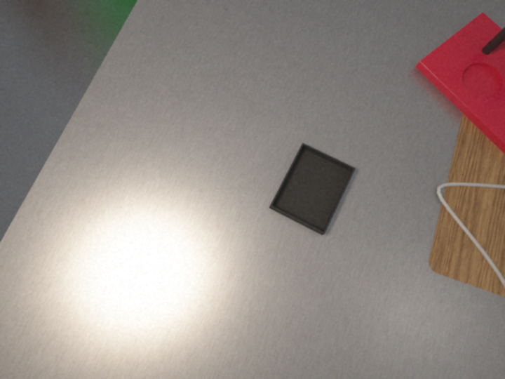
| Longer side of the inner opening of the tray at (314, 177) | 8.8 cm |
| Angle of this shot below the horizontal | 77 degrees |
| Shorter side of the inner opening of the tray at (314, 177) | 6.9 cm |
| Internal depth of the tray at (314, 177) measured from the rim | 1.3 cm |
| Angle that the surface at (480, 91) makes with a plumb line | 90 degrees |
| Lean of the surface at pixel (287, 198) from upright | 90 degrees |
